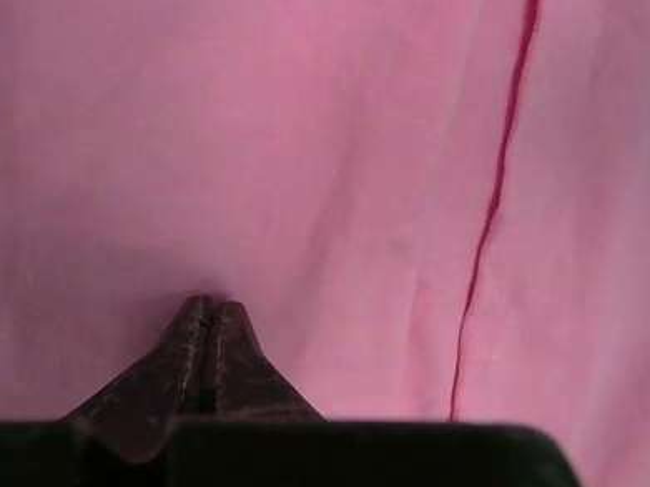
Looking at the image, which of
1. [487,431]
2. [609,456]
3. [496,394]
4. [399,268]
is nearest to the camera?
[487,431]

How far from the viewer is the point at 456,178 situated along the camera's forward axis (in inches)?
6.47

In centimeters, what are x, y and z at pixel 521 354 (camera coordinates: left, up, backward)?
(-5.4, -3.1, -19.1)

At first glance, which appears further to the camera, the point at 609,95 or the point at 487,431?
the point at 609,95

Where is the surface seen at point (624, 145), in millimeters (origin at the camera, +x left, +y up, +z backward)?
(-77, 26, -180)

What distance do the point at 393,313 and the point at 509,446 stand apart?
5.28 inches

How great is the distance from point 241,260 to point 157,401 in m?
0.065

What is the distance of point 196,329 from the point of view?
11.9cm

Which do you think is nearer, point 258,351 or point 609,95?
point 258,351

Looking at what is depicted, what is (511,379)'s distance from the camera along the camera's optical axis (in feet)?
0.632

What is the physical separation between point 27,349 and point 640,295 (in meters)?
0.170

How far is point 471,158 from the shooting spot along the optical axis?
0.164 meters

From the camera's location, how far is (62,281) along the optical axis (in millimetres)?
134

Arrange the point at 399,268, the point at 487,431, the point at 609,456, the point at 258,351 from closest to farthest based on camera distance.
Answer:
the point at 487,431 → the point at 258,351 → the point at 399,268 → the point at 609,456

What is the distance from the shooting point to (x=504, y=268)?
17.8cm

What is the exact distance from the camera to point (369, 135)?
15.1 centimetres

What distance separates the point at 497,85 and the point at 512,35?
0.45 inches

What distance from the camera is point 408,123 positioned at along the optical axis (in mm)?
153

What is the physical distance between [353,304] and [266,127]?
0.164 feet

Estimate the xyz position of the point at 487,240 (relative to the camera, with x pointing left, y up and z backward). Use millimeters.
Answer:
(-41, 1, -174)

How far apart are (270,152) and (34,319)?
63mm

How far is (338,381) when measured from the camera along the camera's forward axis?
0.169m
